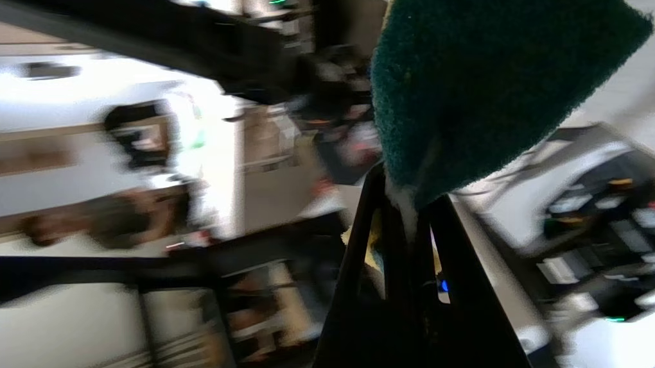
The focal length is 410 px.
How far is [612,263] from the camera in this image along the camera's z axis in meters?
0.892

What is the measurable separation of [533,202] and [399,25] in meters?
1.118

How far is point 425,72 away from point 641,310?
1.153 meters

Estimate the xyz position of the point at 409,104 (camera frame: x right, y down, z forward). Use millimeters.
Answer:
(18, -18, 91)

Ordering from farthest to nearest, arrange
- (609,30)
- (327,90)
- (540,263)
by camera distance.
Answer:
(540,263) > (327,90) > (609,30)

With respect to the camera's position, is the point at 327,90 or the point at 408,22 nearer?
the point at 408,22

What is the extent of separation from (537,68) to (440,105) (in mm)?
22

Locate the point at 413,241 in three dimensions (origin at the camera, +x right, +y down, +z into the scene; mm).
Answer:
(20, 13, 93)

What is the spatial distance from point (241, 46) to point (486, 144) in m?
0.455

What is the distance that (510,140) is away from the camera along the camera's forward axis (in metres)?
0.092

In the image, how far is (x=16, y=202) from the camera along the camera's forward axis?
310.0cm

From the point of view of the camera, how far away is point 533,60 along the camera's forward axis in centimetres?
8.7

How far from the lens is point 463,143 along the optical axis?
0.093 m

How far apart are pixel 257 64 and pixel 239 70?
0.077ft

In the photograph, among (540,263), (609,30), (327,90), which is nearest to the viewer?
(609,30)

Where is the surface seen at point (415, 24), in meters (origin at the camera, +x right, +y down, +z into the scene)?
(0.019, -0.034, 0.088)

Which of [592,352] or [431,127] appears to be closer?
[431,127]

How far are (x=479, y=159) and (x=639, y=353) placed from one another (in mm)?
1186

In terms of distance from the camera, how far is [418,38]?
0.088m

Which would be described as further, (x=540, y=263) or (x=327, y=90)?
(x=540, y=263)

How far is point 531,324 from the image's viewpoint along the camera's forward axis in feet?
1.376

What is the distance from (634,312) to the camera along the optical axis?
3.047 ft

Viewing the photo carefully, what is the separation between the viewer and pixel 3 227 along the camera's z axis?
3.017 meters
